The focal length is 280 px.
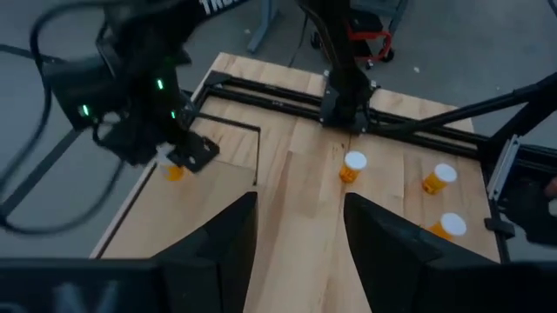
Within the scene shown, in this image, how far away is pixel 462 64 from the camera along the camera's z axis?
2379mm

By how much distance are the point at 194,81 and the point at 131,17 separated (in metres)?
1.825

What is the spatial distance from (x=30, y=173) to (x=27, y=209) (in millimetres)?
218

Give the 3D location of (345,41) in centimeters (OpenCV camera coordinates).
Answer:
(11.4, -20.8, 49.4)

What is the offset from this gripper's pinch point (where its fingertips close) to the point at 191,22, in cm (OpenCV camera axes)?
(-10.7, -16.9, 19.7)

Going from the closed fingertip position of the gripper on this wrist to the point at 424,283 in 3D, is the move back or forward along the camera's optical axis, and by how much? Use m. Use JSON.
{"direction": "back", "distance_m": 0.051}

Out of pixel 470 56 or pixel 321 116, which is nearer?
pixel 321 116

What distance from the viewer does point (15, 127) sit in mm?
1657

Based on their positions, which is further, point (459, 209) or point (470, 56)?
point (470, 56)

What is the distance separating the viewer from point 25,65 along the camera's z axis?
1.950 metres

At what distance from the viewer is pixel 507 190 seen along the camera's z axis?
0.688 meters

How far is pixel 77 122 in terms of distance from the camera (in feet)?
0.991

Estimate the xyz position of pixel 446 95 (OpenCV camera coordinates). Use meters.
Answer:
(1.273, -0.491, 2.138)

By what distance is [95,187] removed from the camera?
1487 mm

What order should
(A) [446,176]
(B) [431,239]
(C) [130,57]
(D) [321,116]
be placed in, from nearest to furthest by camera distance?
(B) [431,239], (C) [130,57], (A) [446,176], (D) [321,116]

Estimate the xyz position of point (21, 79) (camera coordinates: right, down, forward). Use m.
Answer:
(-1.737, -0.536, 1.872)

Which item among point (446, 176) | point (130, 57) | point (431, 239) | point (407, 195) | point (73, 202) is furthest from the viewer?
point (73, 202)

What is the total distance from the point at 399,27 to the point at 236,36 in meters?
1.532

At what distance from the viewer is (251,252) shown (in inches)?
3.64

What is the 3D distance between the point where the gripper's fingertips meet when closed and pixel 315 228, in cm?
47.8

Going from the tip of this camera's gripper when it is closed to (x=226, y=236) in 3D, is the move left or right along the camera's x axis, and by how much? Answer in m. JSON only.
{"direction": "left", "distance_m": 0.023}

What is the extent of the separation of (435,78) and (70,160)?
8.494 ft

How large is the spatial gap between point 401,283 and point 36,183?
1924 millimetres

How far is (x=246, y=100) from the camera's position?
745 millimetres

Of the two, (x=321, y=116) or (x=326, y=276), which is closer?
(x=326, y=276)

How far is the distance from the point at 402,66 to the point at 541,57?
1410mm

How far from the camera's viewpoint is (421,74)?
7.388ft
